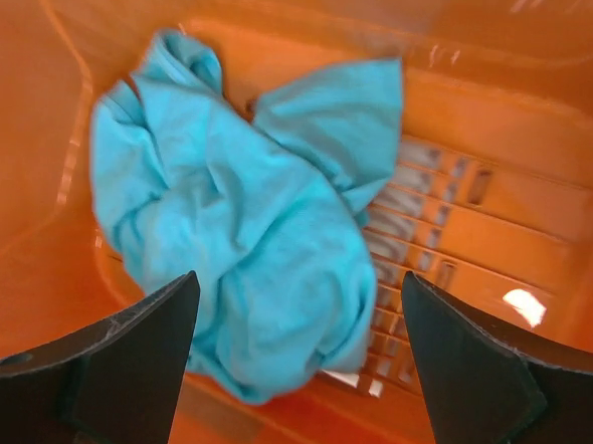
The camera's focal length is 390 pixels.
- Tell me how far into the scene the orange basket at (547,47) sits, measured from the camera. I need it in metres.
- 0.182 metres.
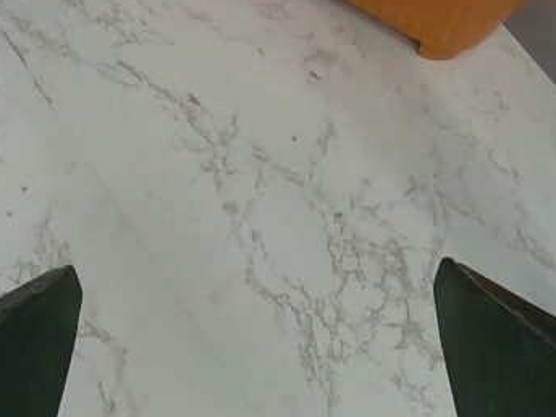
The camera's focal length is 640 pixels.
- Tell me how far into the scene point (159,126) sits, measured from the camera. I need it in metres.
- 0.530 metres.
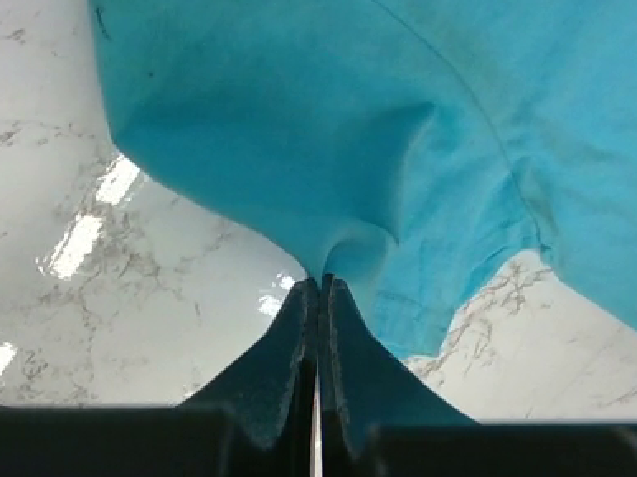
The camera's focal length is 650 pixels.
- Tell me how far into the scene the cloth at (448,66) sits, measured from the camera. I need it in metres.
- 0.215 metres.
